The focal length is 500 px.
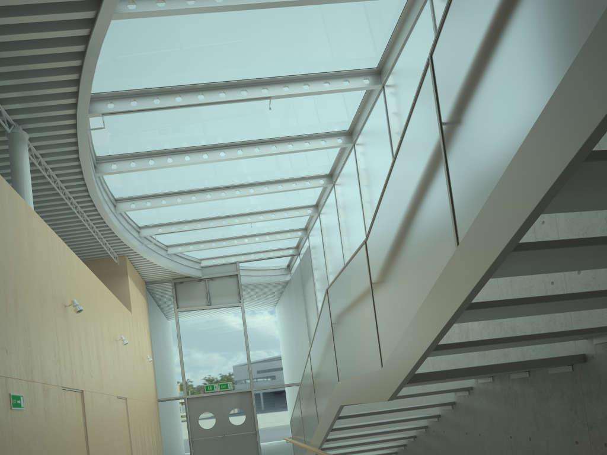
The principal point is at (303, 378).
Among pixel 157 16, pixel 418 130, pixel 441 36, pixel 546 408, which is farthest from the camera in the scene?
pixel 157 16

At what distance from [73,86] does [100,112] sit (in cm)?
105

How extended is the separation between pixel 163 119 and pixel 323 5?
2900 mm

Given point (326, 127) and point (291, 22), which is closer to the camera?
point (291, 22)

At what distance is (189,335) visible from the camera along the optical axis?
49.5 feet

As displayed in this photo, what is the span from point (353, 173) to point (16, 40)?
572 cm

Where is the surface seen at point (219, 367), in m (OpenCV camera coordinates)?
(-2.54, -0.32, 15.14)

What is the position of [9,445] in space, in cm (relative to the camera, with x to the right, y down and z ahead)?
(-265, 61, 455)

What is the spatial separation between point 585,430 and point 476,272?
2371 millimetres

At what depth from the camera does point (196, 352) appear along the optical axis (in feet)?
49.5

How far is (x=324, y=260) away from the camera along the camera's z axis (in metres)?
12.4

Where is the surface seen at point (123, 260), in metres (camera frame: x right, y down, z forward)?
(-4.31, -2.81, 12.05)

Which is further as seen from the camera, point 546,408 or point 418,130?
point 546,408

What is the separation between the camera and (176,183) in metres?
9.78

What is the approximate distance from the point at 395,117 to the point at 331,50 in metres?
1.20

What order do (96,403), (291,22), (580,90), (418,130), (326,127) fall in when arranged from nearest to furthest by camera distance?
1. (580,90)
2. (418,130)
3. (291,22)
4. (96,403)
5. (326,127)

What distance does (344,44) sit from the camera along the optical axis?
661 cm

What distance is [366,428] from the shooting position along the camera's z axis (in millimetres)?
10262

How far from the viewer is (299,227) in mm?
13851

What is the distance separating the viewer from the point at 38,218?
603 centimetres

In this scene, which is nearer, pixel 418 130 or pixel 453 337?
pixel 418 130

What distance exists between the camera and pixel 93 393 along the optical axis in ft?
25.1

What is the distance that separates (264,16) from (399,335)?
474 centimetres
